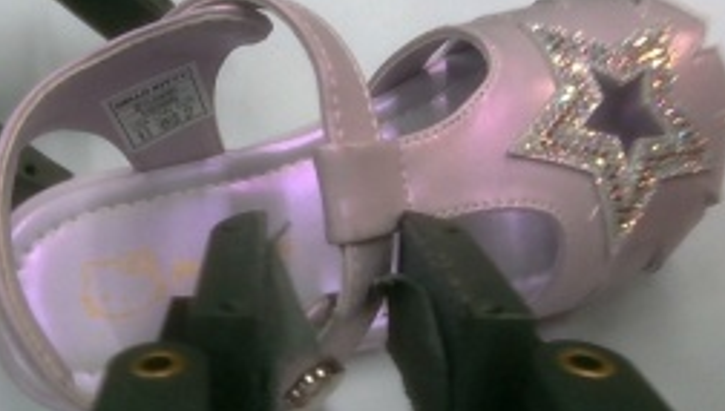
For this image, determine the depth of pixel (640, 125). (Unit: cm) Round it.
14 centimetres
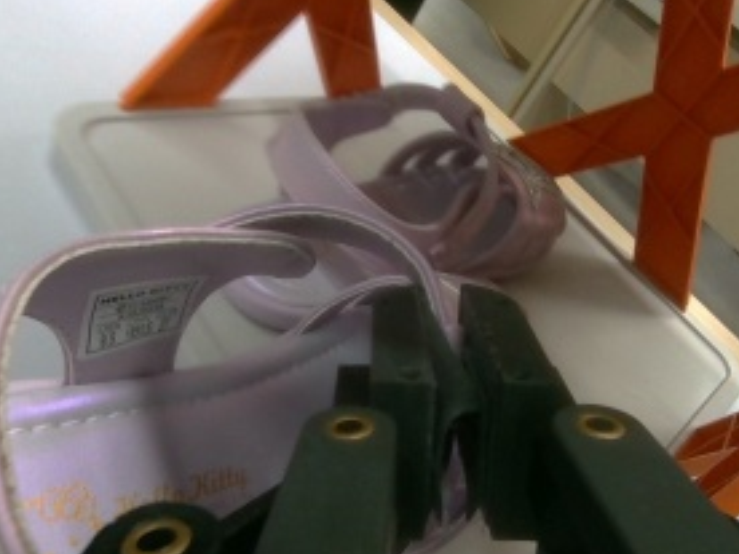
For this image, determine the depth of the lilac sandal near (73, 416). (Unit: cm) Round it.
14 centimetres
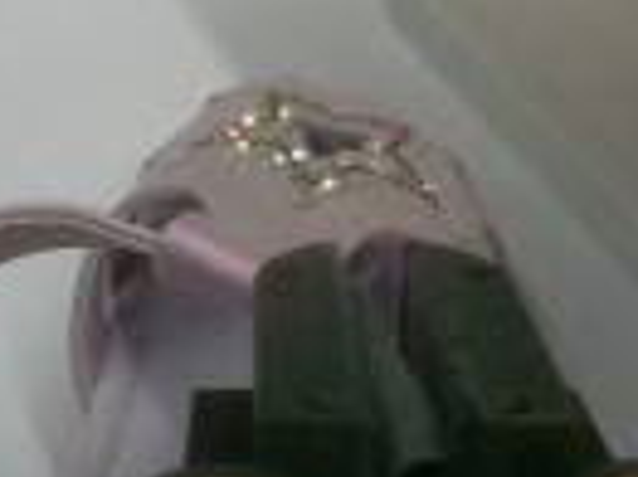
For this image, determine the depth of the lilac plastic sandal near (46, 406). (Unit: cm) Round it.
19 centimetres
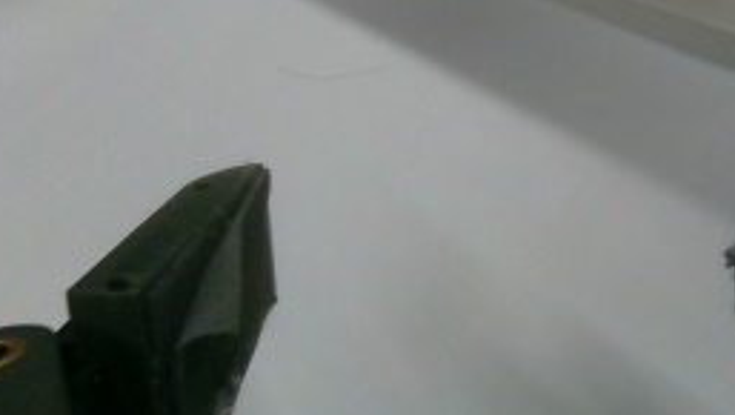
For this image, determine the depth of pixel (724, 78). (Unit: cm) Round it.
17 centimetres
